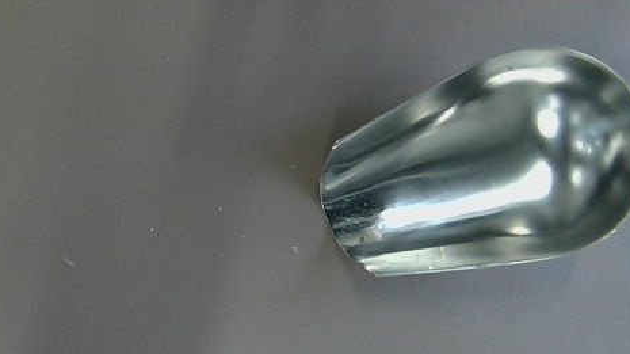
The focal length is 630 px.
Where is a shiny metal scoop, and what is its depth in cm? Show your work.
Position in the image: (511, 163)
Edges: (491, 59), (512, 261)
Size in pixels = √((512 - 491)² + (261 - 59)²) = 203 px
Real size ≈ 9.7 cm
Distance from the camera = focal length · real size / size in pixels = 630 · 9.7 / 203 = 30.1 cm
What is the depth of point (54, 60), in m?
0.333
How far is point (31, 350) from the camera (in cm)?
32.5
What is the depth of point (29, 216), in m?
0.329
